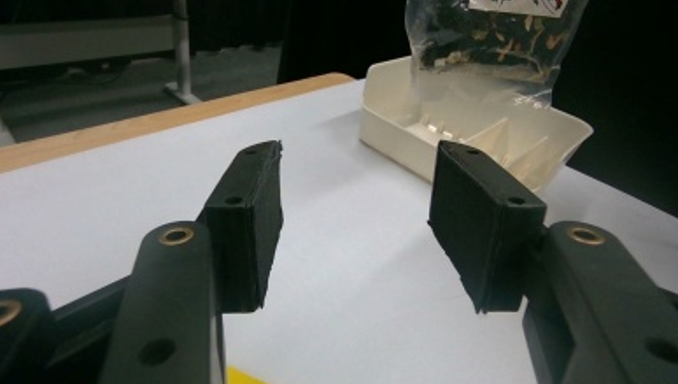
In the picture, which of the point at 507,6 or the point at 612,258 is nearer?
the point at 612,258

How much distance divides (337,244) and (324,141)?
0.18 meters

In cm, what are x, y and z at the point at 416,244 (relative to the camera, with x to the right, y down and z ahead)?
(7.1, 4.9, 35.4)

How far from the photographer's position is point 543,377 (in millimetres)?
70

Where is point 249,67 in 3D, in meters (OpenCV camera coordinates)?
(-0.570, -0.791, 2.401)

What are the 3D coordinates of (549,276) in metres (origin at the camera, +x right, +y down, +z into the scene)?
(0.040, 0.016, 0.072)

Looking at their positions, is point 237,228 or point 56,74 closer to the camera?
point 237,228

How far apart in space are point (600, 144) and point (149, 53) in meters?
2.29

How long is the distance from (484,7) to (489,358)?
257 mm

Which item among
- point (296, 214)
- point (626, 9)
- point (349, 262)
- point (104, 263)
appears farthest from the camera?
point (626, 9)

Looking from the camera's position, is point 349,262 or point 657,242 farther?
point 657,242

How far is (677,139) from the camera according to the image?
549mm

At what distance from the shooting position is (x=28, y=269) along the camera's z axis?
0.26m

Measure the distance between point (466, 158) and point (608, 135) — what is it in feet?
2.09

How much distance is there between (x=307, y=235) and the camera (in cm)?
33.5

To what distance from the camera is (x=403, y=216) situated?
38.4cm

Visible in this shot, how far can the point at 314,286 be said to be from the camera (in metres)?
0.29

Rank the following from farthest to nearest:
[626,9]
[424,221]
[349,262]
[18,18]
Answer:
[18,18] → [626,9] → [424,221] → [349,262]

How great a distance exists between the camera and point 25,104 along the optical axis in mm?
1595

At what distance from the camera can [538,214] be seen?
78mm

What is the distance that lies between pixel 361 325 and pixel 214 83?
211.1 cm

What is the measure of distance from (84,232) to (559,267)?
1.063 feet

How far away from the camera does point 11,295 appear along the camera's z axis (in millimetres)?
60
